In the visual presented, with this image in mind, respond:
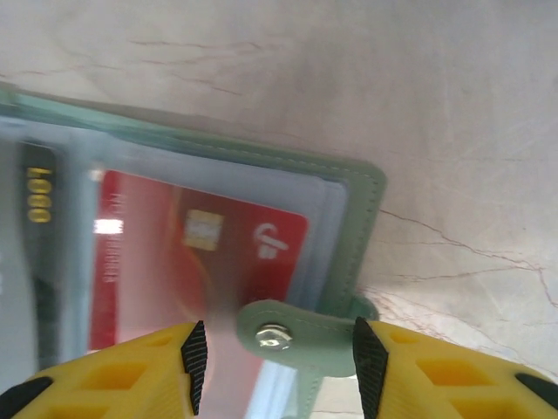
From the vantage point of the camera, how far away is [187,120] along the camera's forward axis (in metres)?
0.09

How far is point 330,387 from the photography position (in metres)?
0.12

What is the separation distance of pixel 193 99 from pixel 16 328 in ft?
0.30

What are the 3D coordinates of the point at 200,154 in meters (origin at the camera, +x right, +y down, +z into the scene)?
(-0.020, -0.015, 0.092)

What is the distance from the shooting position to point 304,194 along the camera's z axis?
9.6cm

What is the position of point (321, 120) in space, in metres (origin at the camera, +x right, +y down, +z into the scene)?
(0.012, -0.024, 0.091)

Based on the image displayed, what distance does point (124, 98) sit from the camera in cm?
9.0

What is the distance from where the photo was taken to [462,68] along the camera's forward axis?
0.281ft

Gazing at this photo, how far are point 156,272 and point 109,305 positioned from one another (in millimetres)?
19

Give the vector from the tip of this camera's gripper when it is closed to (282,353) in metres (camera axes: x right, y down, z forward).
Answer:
(0.001, 0.006, 0.005)

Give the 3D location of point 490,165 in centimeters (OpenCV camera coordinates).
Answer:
(6.0, -1.3, 9.4)

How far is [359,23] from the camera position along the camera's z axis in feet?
0.27

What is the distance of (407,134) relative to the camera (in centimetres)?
9.2

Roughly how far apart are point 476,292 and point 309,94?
82 mm

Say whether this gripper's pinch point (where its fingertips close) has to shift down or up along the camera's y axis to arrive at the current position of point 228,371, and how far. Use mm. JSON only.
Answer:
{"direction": "down", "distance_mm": 19}

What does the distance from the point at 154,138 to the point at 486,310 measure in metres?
0.12

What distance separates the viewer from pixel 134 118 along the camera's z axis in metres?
0.09

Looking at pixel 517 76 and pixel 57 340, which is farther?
pixel 57 340

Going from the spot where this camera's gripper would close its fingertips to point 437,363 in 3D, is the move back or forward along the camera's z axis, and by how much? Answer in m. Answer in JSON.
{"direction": "back", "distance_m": 0.022}

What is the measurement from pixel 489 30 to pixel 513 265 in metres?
0.07

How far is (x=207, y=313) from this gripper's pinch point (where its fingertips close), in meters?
0.03

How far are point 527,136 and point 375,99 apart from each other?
0.04 metres

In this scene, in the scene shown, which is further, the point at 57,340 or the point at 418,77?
the point at 57,340

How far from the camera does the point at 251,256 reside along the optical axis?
97 millimetres
